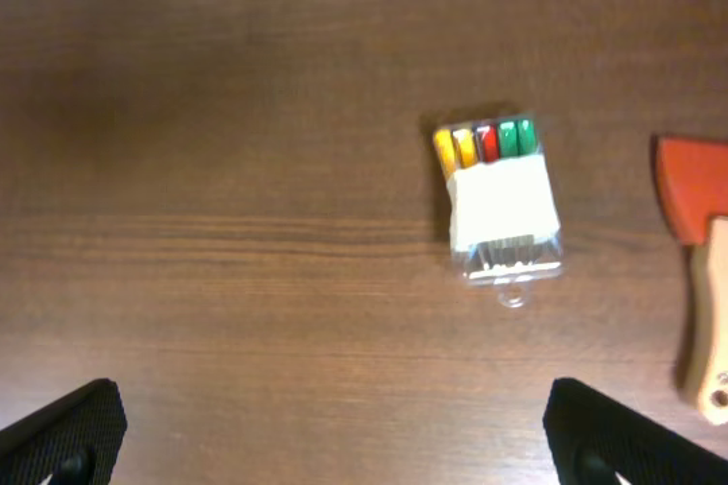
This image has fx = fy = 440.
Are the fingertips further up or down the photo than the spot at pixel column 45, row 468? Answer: up
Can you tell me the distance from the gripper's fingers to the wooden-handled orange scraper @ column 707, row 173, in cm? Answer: approx. 32.9 cm
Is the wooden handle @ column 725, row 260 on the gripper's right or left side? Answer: right
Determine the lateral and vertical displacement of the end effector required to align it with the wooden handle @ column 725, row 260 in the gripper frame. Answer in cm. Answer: 25.3 cm right; 5.5 cm down
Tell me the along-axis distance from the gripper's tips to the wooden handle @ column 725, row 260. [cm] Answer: approx. 17.7 cm
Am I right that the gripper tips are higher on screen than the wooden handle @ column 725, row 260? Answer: no
